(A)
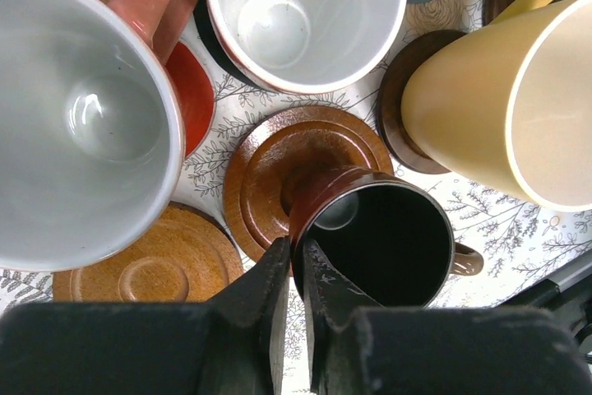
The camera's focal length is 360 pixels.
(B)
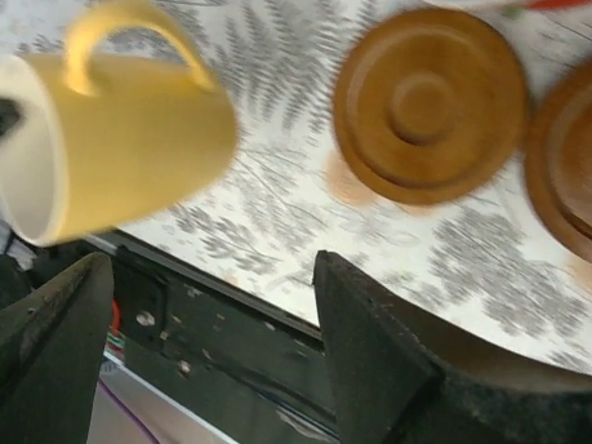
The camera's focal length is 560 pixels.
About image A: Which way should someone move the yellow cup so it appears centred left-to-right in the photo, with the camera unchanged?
Left
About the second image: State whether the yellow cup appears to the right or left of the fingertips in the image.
Left
